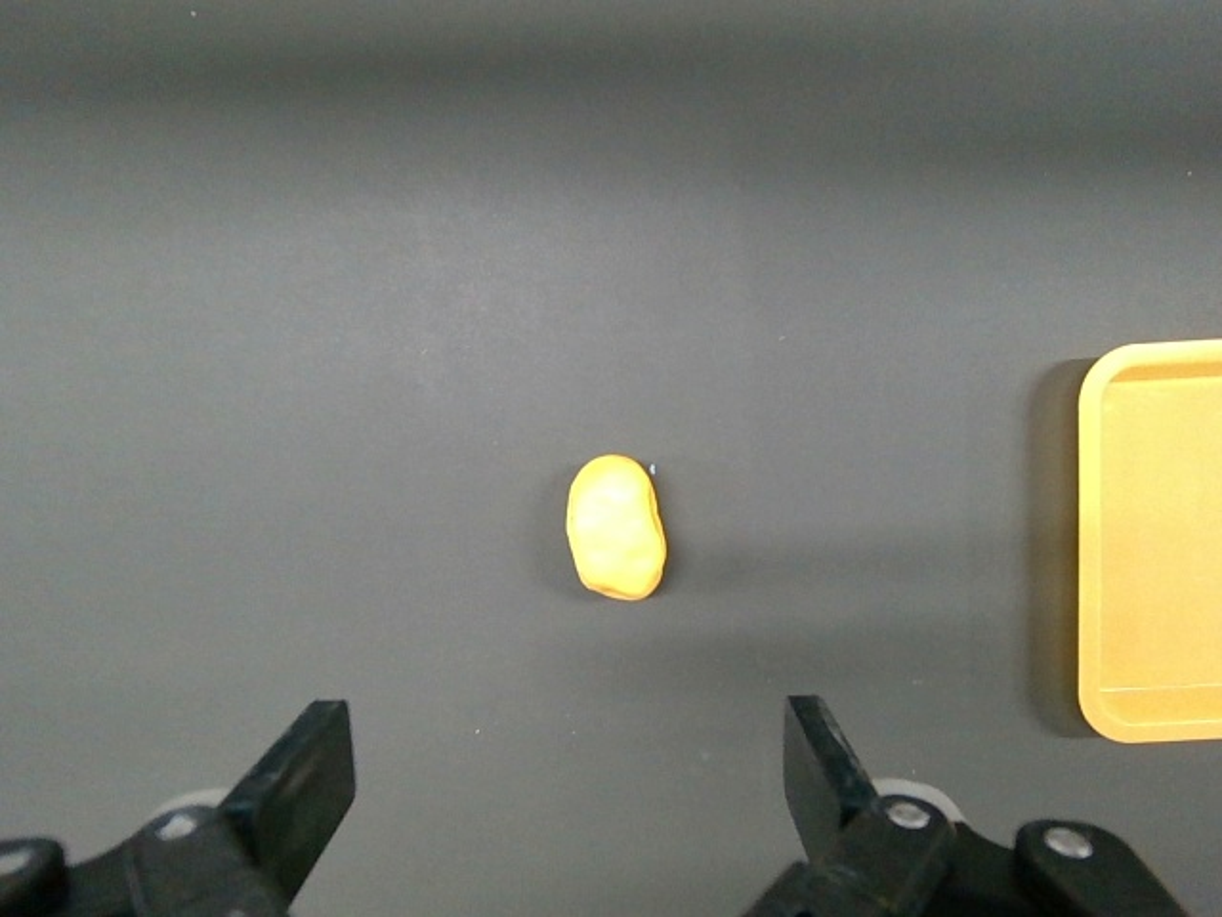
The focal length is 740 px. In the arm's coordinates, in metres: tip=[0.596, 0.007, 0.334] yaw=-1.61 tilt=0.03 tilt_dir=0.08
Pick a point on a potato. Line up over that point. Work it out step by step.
Potato: pixel (617, 539)
Spot straight below the gripper: (602, 541)
Gap right in the image ≈ 0.009 m
Gap up in the image ≈ 0.001 m
Image right, in the arm's axes = (cos(yaw), sin(yaw)) = (cos(-1.61), sin(-1.61)) = (-0.039, -0.999)
Image up, in the arm's axes = (-sin(yaw), cos(yaw)) = (0.999, -0.039)
Move = gap right · image right + gap up · image up = 0.009 · (-0.039, -0.999) + 0.001 · (0.999, -0.039) = (0.001, -0.009) m
Target = tip + move = (0.596, 0.007) + (0.001, -0.009) = (0.597, -0.002) m
Length of the move = √(0.001² + (-0.009)²) = 0.009 m
Lined up already (within 0.02 m)? 0.009 < 0.02, so yes
